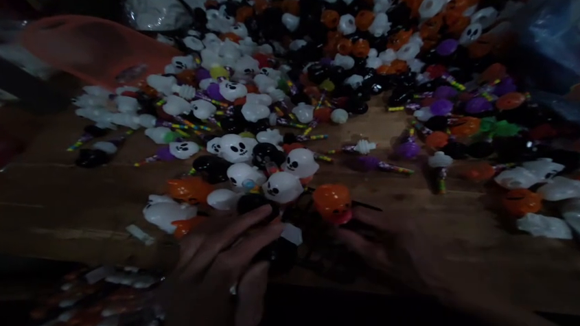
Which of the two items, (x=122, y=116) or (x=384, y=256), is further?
(x=122, y=116)

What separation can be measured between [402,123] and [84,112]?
621mm

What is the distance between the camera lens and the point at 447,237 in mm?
241

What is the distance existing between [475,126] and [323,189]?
30.8 centimetres

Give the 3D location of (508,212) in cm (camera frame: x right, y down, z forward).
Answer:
(28.4, 8.5, 24.2)

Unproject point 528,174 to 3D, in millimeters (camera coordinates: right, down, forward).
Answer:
(307, 19, 242)

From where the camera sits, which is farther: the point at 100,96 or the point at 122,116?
the point at 100,96

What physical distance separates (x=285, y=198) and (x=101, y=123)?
47.0 cm

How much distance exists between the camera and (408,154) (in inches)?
12.19

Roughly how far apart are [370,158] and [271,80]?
0.25 meters

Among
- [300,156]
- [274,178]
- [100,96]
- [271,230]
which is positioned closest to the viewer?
[271,230]

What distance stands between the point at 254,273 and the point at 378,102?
0.42 meters

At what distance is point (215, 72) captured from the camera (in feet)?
1.38

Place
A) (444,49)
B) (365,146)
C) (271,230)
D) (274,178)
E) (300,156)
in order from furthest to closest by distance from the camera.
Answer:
(444,49) → (365,146) → (300,156) → (274,178) → (271,230)

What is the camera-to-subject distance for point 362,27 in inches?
18.05

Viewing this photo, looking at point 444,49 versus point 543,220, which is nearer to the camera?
point 543,220

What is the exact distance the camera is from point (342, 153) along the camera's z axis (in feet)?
1.14

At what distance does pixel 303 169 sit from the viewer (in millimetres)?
226

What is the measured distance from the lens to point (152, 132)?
1.374ft

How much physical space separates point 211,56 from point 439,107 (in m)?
0.40

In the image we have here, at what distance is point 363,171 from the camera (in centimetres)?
32.3

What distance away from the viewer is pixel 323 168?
34.0 cm

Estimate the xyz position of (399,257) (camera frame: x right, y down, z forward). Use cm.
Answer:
(9.3, 10.7, 16.7)
